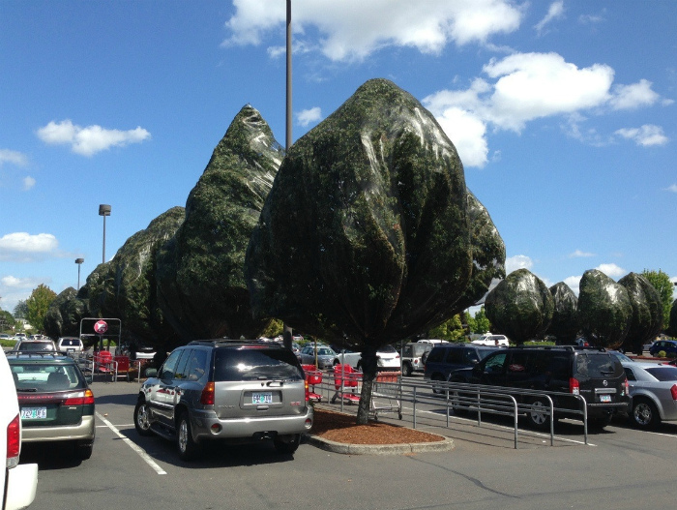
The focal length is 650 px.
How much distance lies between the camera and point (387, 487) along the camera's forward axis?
26.7 feet

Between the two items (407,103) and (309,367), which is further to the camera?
(309,367)

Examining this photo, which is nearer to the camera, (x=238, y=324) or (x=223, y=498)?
(x=223, y=498)

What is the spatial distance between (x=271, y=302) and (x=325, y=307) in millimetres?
1257

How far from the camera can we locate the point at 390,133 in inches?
436

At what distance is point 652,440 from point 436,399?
14.0 feet

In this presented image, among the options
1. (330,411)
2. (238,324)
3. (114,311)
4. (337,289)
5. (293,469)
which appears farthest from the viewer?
(114,311)

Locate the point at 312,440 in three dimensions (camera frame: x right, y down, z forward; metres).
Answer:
(-0.44, 3.17, 11.08)

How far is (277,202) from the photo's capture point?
11.7 meters

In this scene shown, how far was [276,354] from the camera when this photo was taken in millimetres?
9836

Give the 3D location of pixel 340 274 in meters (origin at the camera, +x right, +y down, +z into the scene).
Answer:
(0.04, 0.32, 10.82)

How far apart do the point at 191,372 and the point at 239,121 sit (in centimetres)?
1022

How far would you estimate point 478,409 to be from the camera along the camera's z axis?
12.9 metres

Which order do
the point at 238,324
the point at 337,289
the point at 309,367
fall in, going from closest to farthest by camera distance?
the point at 337,289 → the point at 238,324 → the point at 309,367

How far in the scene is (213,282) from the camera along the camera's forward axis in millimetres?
16891

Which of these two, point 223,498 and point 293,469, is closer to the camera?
point 223,498

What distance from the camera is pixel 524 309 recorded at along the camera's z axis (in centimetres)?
3378

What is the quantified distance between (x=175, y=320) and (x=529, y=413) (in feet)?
34.2

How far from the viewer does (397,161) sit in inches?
435

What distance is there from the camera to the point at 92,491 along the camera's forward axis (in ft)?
25.7

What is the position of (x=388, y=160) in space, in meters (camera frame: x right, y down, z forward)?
(0.84, -1.60, 10.98)

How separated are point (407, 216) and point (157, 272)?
10.6 m

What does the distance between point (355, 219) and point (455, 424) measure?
243 inches
